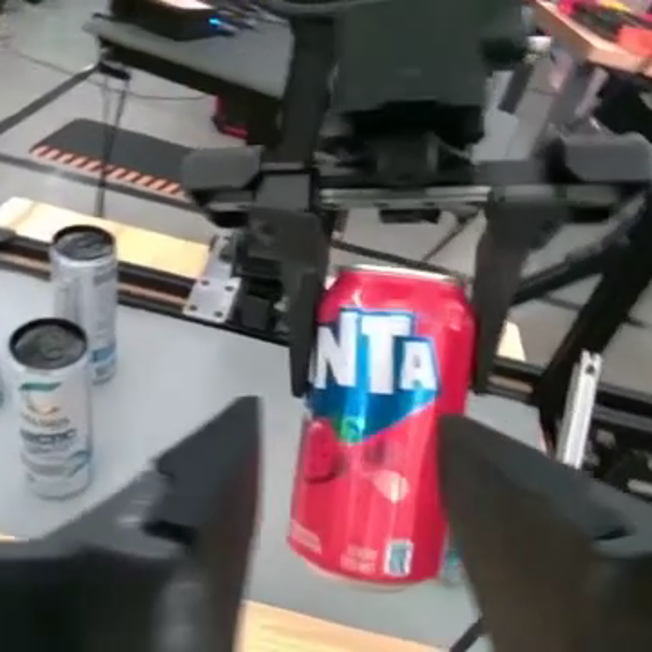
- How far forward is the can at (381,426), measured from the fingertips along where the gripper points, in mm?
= 93
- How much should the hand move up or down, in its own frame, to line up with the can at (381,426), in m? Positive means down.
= +0.050
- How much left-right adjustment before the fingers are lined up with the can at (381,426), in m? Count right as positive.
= +0.021
